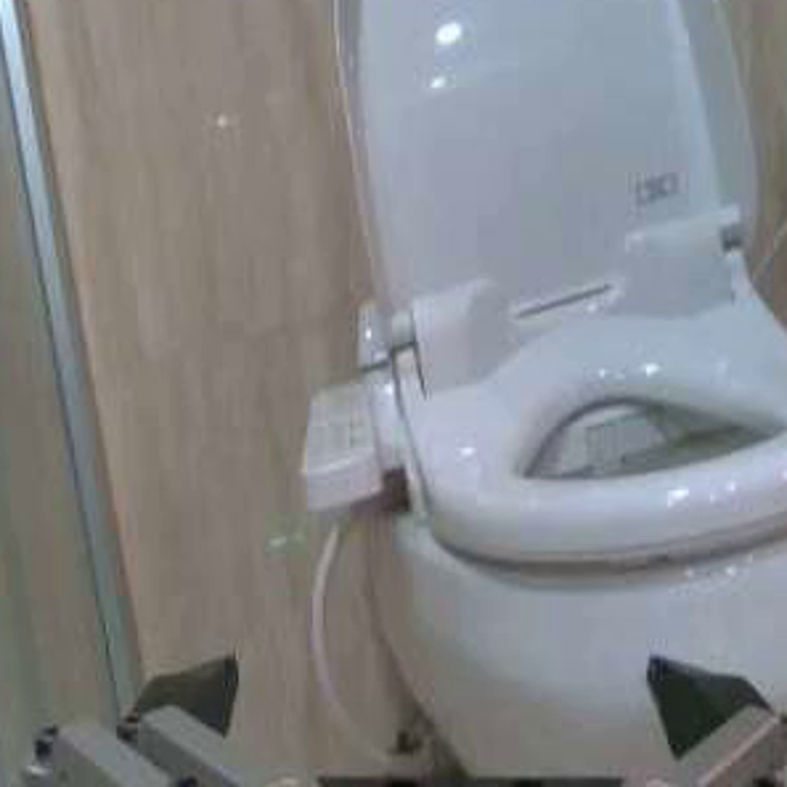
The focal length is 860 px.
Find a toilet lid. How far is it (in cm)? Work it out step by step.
Position in the image: (536, 51)
Endpoints: (342, 78), (719, 2)
Size in the image = √((719 − 342)² + (78 − 2)²) = 385 px
Real size ≈ 39.3 cm
Depth = focal length × real size ÷ size in the image = 860 × 39.3 ÷ 385 = 87.8 cm
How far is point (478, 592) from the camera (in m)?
0.626
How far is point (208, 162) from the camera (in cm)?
116.2
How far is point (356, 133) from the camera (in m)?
0.850
